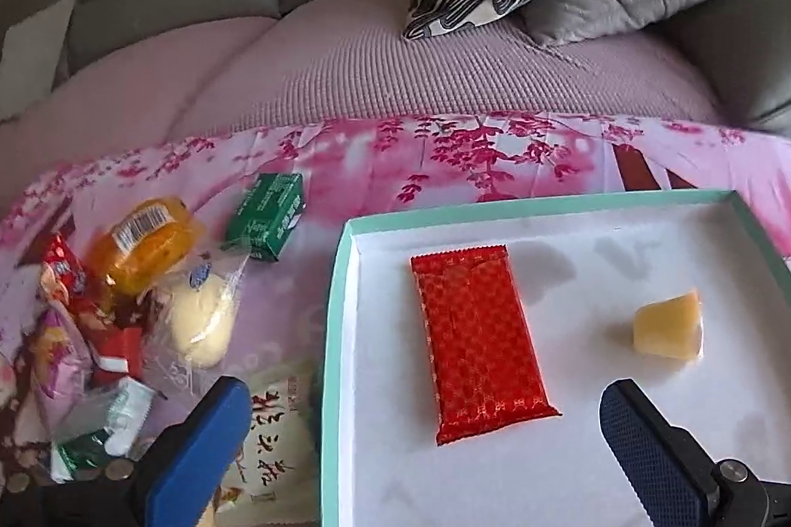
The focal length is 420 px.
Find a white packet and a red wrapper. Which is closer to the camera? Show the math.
White packet: pixel (271, 449), depth ≈ 18.5 cm
Red wrapper: pixel (480, 339), depth ≈ 21.9 cm
Comparison: 18.5 < 21.9
Answer: white packet
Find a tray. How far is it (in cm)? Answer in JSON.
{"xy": [340, 322], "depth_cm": 22.4}
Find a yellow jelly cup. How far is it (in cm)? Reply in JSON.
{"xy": [668, 327], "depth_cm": 18.7}
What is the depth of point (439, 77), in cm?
43.1
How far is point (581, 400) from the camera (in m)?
0.202
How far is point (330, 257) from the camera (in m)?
0.284
